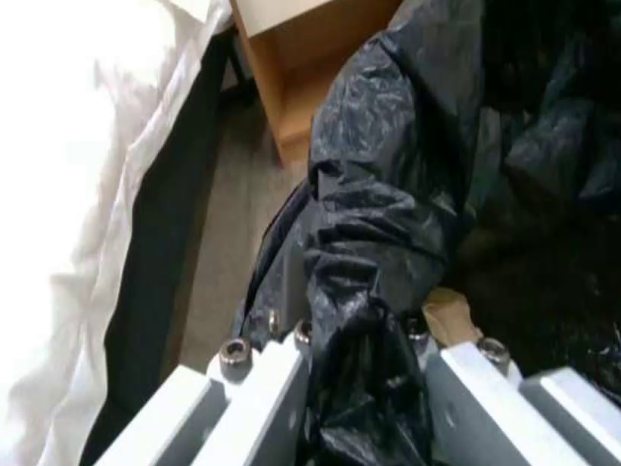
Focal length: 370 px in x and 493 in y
Give me the range from the camera to the spot at x=342, y=105. No need to be exact. Answer in a sentence.

The z-distance from the camera to the spot at x=342, y=105 is 0.14 meters.

The spot at x=200, y=146: more than 2 meters from the lens or not? (yes/no)

no

depth of the spot at x=169, y=189
No need to be exact. Answer in a sentence.

Measured from the camera, the spot at x=169, y=189 is 0.60 meters away.

